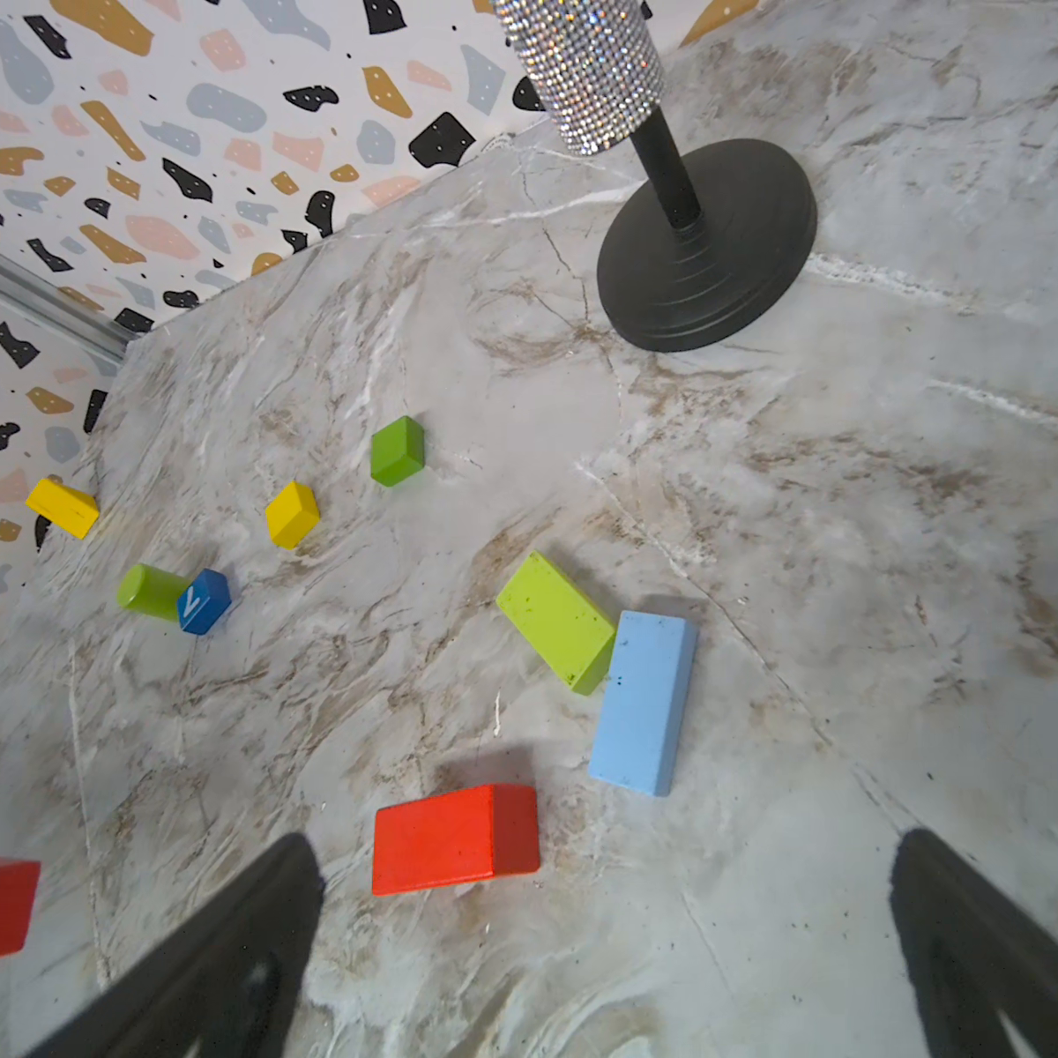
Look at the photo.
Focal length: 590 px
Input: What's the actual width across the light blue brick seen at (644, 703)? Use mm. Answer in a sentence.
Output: For the light blue brick seen at (644, 703), the width is 30 mm.
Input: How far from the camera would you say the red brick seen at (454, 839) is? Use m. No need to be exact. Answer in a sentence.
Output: Looking through the camera, the red brick seen at (454, 839) is about 0.22 m away.
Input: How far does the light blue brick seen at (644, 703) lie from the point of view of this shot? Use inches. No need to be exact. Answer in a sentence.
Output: The distance between the lens and the light blue brick seen at (644, 703) is 9 in.
